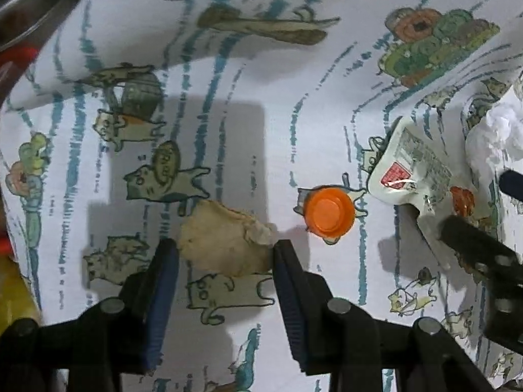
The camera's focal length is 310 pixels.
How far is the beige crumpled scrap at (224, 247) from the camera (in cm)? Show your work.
Physical span ≈ 3.0 cm
Opposite edges: (214, 275), (239, 210)
Span in pixels = √((239 - 214)² + (275 - 210)²) = 70 px
Depth = focal length × physical span / span in pixels = 310 × 3.0 / 70 = 13.3 cm
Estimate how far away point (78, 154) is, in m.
0.17
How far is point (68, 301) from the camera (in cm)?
15.8
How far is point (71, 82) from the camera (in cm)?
13.2
